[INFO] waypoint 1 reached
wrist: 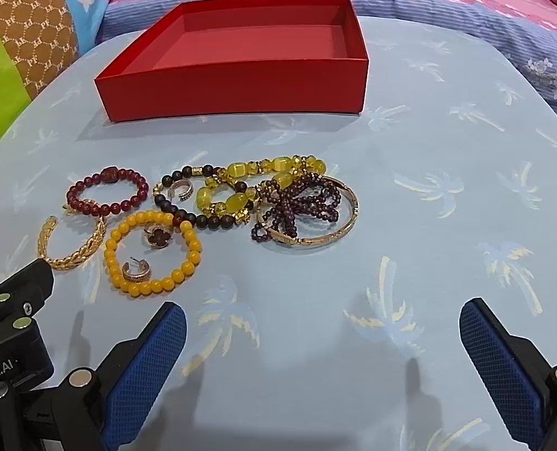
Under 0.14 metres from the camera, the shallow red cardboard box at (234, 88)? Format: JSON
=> {"estimate": false}
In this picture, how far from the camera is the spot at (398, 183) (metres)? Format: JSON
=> {"estimate_m": 0.221}
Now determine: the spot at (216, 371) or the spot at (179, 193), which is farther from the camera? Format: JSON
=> {"estimate": "spot at (179, 193)"}
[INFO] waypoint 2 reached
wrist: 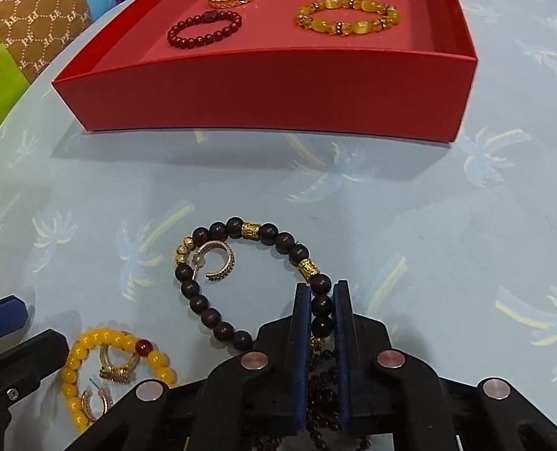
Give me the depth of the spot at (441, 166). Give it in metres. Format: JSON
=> {"estimate_m": 0.145}
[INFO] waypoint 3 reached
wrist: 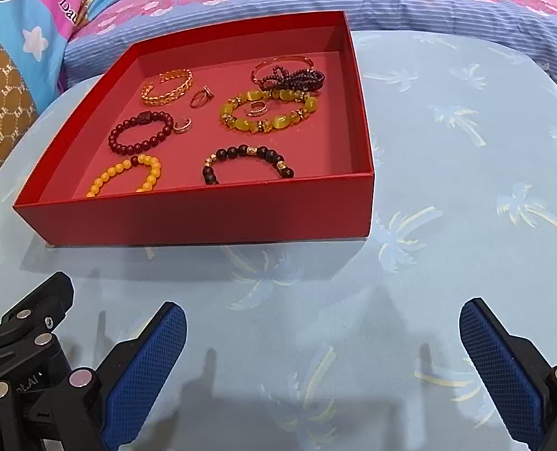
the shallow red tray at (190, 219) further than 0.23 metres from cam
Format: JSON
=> {"estimate": false}
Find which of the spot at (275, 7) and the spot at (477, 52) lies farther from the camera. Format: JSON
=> {"estimate": "spot at (275, 7)"}
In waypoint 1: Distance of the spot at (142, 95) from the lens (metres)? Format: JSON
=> {"estimate_m": 0.270}
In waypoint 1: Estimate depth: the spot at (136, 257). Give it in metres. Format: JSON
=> {"estimate_m": 0.201}
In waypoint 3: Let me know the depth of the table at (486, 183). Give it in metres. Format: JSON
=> {"estimate_m": 0.195}
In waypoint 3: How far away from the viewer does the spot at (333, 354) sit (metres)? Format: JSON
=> {"estimate_m": 0.155}
